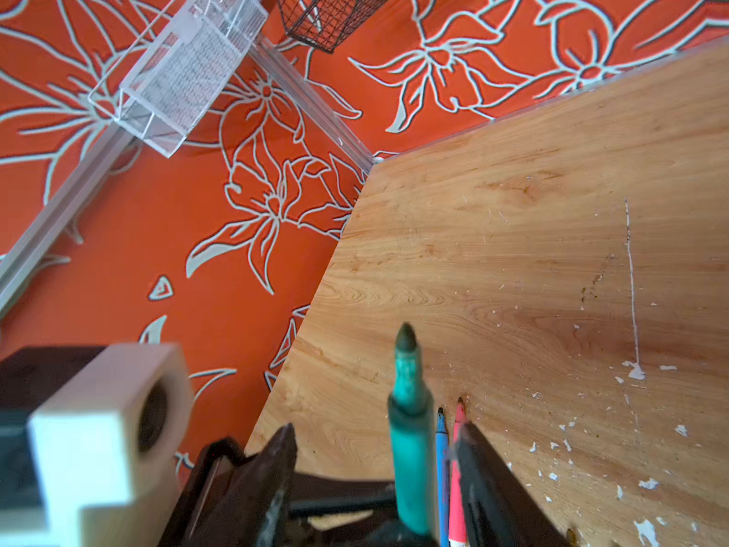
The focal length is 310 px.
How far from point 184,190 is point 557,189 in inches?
24.11

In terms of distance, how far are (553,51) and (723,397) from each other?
442 millimetres

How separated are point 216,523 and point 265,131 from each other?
712 millimetres

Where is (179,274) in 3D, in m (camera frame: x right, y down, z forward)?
(-0.337, 0.001, 0.576)

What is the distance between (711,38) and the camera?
1.119 feet

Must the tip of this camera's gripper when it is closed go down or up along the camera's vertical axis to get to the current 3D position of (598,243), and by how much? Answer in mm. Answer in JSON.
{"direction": "up", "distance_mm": 78}

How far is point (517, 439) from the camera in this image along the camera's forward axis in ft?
0.957

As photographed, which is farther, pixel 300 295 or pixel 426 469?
pixel 300 295

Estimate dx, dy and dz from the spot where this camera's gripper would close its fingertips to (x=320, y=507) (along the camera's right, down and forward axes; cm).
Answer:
(-2.1, 4.1, 3.2)

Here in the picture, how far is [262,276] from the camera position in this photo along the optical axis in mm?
672

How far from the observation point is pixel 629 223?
0.997 ft

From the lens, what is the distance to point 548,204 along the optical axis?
381 millimetres

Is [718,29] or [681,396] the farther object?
[718,29]

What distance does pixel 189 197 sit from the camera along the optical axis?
0.581m

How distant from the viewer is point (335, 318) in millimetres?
599

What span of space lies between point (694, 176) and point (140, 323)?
76.9 cm

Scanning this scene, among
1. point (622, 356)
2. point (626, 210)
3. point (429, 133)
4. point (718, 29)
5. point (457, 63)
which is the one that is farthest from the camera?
point (429, 133)

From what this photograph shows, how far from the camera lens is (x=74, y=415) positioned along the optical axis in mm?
76

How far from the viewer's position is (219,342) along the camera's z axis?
62.3 centimetres

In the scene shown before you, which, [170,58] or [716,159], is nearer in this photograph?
[716,159]

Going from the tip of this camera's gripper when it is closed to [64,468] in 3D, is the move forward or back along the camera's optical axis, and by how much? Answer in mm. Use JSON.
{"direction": "back", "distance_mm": 18}

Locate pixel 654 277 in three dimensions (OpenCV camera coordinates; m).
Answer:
(0.268, 0.004, 0.270)

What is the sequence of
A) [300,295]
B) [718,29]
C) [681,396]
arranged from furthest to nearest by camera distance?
[300,295] > [718,29] > [681,396]

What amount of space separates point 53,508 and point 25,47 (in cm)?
65.3

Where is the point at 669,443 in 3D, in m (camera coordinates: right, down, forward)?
(0.228, 0.118, 0.221)

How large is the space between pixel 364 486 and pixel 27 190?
61.4 cm

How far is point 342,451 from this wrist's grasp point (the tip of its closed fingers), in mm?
391
